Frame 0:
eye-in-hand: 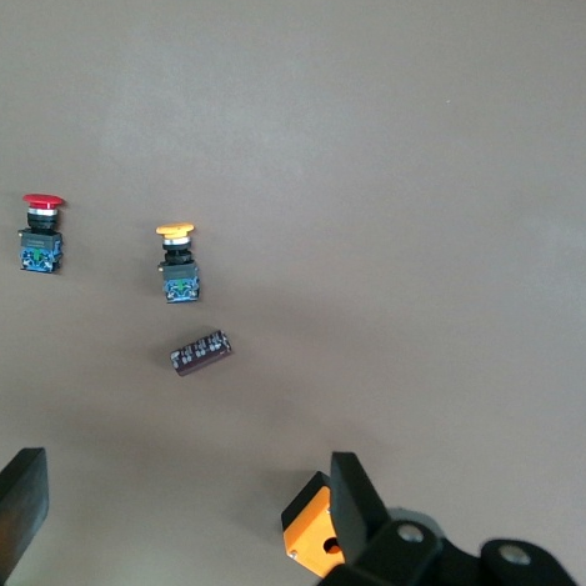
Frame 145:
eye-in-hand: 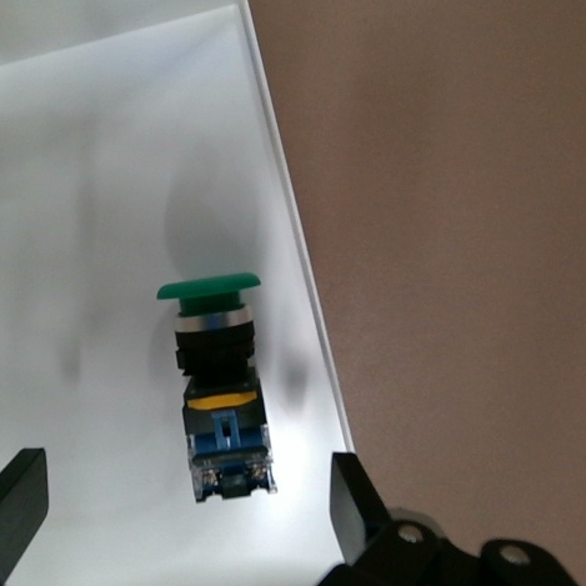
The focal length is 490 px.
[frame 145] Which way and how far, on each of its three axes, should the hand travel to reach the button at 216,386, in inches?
right: 0.3, then up: 1.0, then forward: 0.3
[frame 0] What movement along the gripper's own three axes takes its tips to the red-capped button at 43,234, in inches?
left: 6.8, then up: 3.0, then forward: 13.5
